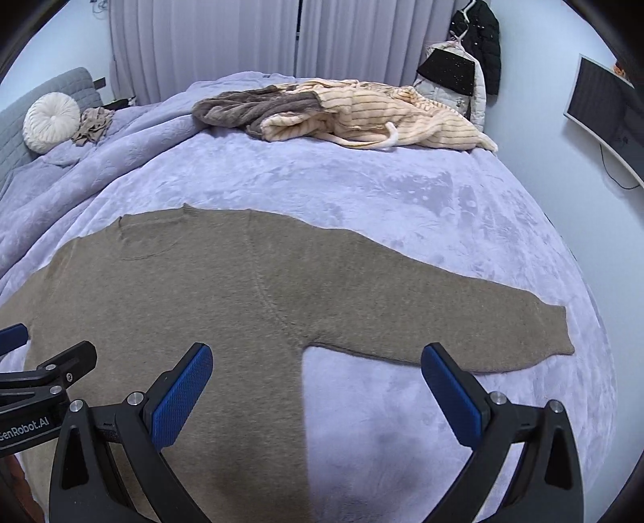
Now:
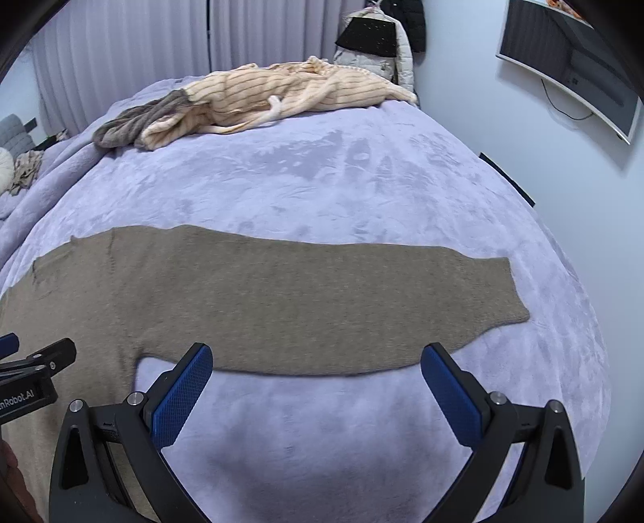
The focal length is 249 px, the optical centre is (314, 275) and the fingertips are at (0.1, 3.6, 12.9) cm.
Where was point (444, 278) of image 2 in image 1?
[530, 314]
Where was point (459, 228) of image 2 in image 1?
[536, 279]
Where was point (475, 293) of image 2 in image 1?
[546, 328]
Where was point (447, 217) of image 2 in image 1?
[530, 269]
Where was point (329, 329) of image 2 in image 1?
[468, 338]
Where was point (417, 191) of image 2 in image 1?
[511, 244]
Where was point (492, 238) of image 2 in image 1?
[556, 290]
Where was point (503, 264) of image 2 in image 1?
[562, 311]
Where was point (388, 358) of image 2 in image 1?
[500, 363]
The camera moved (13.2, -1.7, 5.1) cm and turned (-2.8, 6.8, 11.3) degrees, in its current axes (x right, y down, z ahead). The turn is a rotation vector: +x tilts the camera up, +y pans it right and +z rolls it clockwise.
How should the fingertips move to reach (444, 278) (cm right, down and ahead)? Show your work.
In image 1: (530, 314)
Lens distortion: too large to triangulate
Estimated depth ≈ 21.4 cm
Right of the camera ≈ 12.3 cm
Down from the camera ≈ 0.4 cm
From the fingertips = (right, down, depth) − fingertips = (12.3, 0.4, 21.4) − (0.1, 3.6, 12.9) = (12.2, -3.2, 8.5) cm
Between the fingers? no
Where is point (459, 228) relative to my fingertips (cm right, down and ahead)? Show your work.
In image 1: (536, 279)
Lens distortion: too large to triangulate
Estimated depth ≈ 25.5 cm
Right of the camera ≈ 17.1 cm
Down from the camera ≈ -5.6 cm
From the fingertips = (right, down, depth) − fingertips = (17.1, -5.6, 25.5) − (0.1, 3.6, 12.9) = (17.0, -9.2, 12.6) cm
Between the fingers? no
